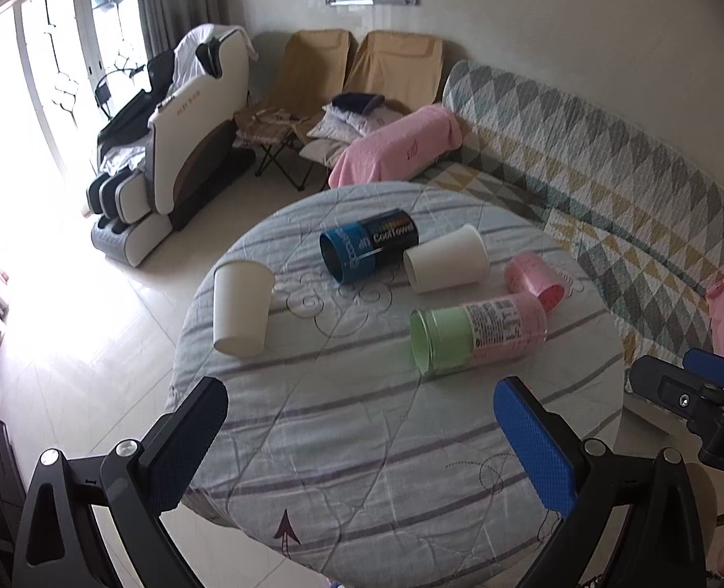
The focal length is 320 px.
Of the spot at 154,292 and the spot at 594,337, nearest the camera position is the spot at 594,337.
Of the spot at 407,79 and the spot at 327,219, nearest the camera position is the spot at 327,219.
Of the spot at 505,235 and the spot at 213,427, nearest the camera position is the spot at 213,427.
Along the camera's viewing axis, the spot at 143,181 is 1.245 m out.
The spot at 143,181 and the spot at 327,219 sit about 1.355 m from each other.
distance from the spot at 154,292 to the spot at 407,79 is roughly 1.602 m
